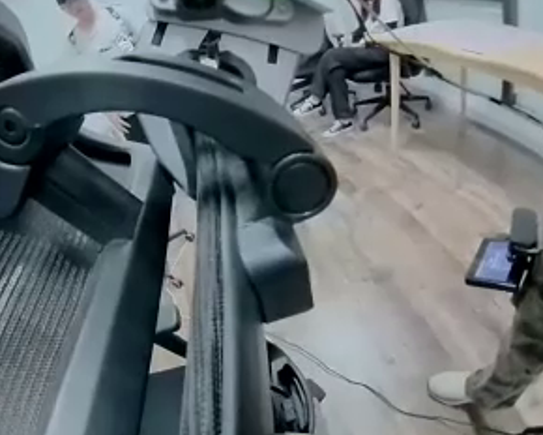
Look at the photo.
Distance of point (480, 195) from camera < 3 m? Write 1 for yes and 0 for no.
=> 1
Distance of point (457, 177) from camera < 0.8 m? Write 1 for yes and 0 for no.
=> 0
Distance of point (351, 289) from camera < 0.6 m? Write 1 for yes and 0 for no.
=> 0
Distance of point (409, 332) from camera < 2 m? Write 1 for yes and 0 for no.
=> 1
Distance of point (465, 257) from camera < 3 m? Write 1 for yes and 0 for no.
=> 1
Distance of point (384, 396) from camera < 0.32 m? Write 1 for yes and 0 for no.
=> 0
